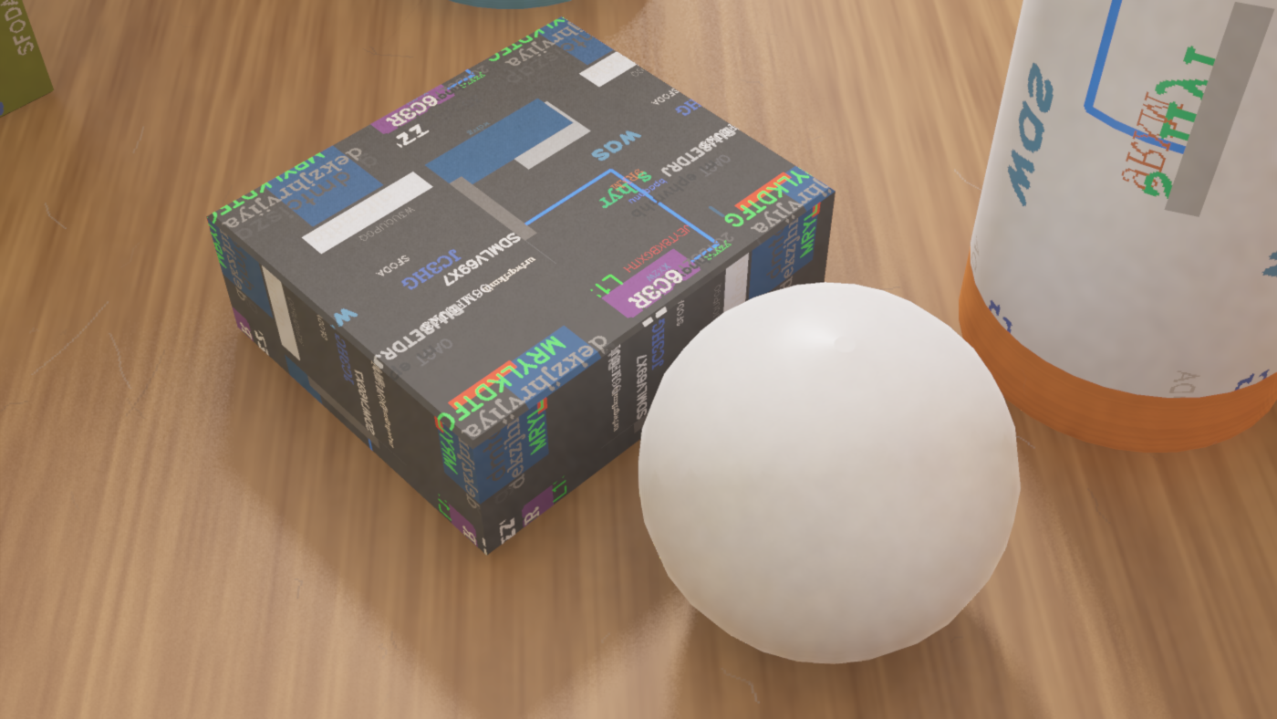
Measured point to point, the ball at pixel x=829, y=473 and pixel x=1225, y=66 are 7.8 centimeters apart.
Of the ball at pixel x=829, y=473 and the box at pixel x=514, y=268, the one nearer the lens is the ball.
Between pixel x=513, y=509 and the box at pixel x=514, y=268, the distance is 4.0 centimeters.
The Euclidean distance from pixel x=746, y=291 to pixel x=1168, y=638 measures 9.0 centimeters.
Checking pixel x=1225, y=66 against pixel x=1168, y=638, the farther from the camera turns out to be pixel x=1168, y=638.
The distance between the lens and pixel x=677, y=686 is 24.1 centimeters.
Pixel x=513, y=509 appears at a camera distance of 25.5 centimeters.
